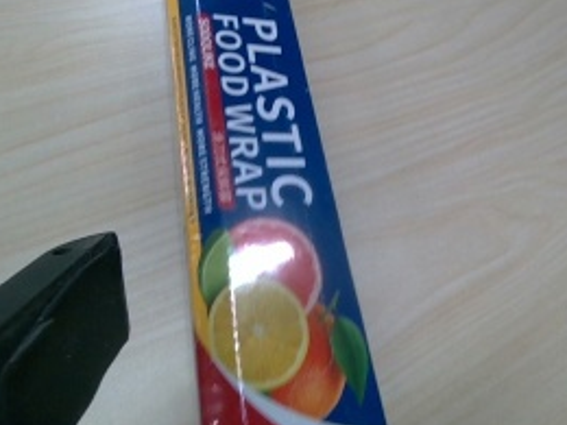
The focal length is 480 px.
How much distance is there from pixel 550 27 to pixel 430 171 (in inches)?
6.25

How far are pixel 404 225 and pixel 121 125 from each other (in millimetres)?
139

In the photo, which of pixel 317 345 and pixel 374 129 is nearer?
pixel 317 345

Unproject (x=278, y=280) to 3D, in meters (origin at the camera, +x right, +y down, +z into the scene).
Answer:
(-0.001, 0.019, 0.136)

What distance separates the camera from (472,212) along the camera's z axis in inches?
9.01

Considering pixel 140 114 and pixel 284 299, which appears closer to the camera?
pixel 284 299

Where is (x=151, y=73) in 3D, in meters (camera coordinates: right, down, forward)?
(-0.064, -0.068, 0.235)

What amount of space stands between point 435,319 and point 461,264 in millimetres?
31

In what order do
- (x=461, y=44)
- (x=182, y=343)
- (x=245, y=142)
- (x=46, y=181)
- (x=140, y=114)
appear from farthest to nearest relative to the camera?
(x=461, y=44) > (x=140, y=114) > (x=46, y=181) > (x=182, y=343) > (x=245, y=142)

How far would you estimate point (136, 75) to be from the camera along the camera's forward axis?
23.3 cm

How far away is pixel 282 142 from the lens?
15.7 cm

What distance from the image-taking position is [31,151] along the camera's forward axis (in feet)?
0.679

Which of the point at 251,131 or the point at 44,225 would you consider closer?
the point at 251,131

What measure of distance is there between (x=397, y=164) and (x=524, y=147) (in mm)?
78

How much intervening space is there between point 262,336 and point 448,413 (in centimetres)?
10.2

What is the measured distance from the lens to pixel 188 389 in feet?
0.572

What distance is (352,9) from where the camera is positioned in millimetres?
279

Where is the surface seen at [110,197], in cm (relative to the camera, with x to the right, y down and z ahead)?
(-7.3, -0.6, 20.3)

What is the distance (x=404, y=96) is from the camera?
25.5 cm

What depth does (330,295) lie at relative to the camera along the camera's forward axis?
0.138 m

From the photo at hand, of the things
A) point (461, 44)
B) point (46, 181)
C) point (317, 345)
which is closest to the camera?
point (317, 345)

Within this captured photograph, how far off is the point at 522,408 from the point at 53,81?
25.2 centimetres

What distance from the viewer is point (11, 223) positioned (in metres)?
0.192
